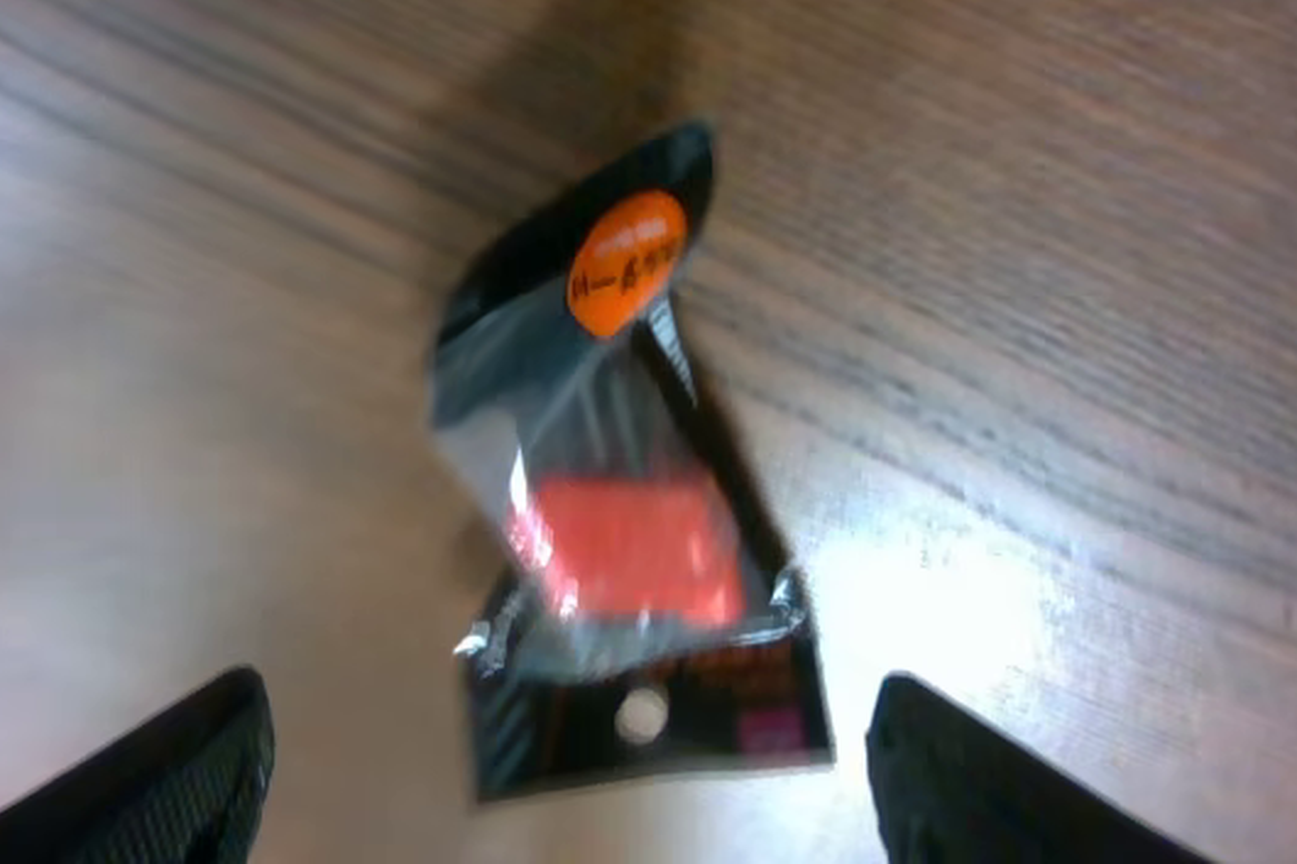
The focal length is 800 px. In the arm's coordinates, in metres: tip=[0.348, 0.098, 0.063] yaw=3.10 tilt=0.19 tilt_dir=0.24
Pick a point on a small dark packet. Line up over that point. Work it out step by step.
Small dark packet: pixel (632, 483)
Going straight down, the gripper lands at: (624, 482)
Offset right in the image ≈ 0.001 m
Offset up in the image ≈ -0.001 m
Image right, in the arm's axes = (cos(yaw), sin(yaw)) = (cos(3.10), sin(3.10)) = (-0.999, 0.042)
Image up, in the arm's axes = (-sin(yaw), cos(yaw)) = (-0.042, -0.999)
Move = offset right · image right + offset up · image up = 0.001 · (-0.999, 0.042) + (-0.001) · (-0.042, -0.999) = (-0.001, 0.001) m
Goal = tip + move = (0.348, 0.098) + (-0.001, 0.001) = (0.347, 0.099) m
Distance to move = √((-0.001)² + 0.001²) = 0.001 m
Already lined up (within 0.02 m)? 0.001 < 0.02, so yes
